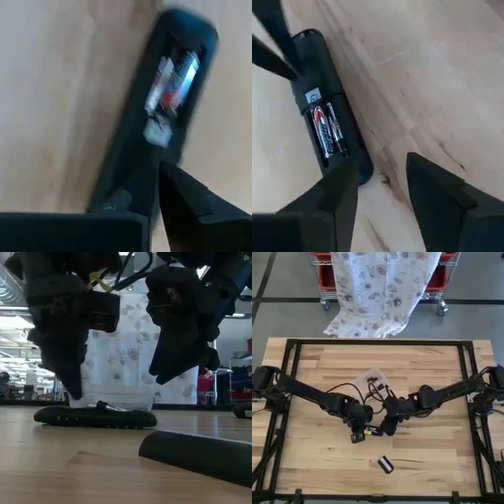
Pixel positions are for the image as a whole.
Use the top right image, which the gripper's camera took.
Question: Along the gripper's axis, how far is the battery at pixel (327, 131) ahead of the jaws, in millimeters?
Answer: The axial distance from the jaws to the battery at pixel (327, 131) is 59 millimeters.

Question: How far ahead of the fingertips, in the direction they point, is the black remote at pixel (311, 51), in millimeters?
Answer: Measured along the approach axis, the fingertips are short of the black remote at pixel (311, 51) by 95 millimeters.

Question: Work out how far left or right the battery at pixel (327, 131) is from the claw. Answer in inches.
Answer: The left/right gap between the gripper fingers and the battery at pixel (327, 131) measures 1.5 inches to the left.

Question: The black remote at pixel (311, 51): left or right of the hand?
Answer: The black remote at pixel (311, 51) is positioned to the gripper's left.

